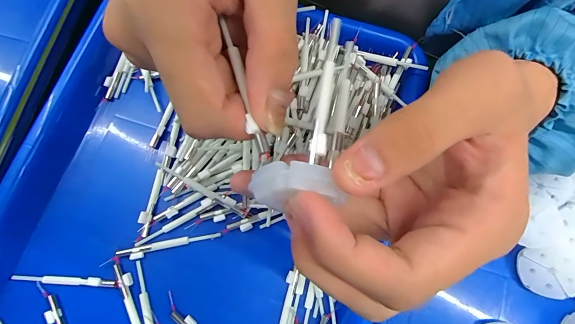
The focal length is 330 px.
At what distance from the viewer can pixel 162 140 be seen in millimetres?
243

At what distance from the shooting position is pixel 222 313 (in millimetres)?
217

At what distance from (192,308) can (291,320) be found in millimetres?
66

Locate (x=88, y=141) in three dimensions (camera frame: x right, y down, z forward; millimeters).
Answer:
(-149, -16, 243)

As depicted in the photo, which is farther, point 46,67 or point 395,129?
point 46,67

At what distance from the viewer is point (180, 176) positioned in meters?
0.23

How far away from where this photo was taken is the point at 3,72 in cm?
24.3

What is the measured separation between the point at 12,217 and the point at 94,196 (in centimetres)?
4.6

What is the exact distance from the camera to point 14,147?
22.2 centimetres

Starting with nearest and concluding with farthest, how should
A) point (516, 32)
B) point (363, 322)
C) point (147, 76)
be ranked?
point (516, 32) → point (363, 322) → point (147, 76)

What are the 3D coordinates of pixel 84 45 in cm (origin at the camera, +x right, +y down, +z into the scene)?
(-14.7, -8.4, 23.3)

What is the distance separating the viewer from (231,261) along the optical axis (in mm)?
226

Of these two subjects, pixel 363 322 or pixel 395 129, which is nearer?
pixel 395 129

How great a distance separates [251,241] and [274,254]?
0.02 m

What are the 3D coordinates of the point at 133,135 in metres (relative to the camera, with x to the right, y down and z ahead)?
(-0.116, -0.020, 0.244)

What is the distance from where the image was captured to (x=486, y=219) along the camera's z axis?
0.360 ft

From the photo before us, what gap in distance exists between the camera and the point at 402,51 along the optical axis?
0.24 metres

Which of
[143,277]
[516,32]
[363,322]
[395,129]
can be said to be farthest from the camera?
[143,277]

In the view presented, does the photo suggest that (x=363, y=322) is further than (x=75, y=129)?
No

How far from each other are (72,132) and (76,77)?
40mm

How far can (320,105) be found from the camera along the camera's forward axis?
0.403ft

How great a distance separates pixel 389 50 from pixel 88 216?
25.3 centimetres

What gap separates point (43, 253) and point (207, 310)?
118 mm
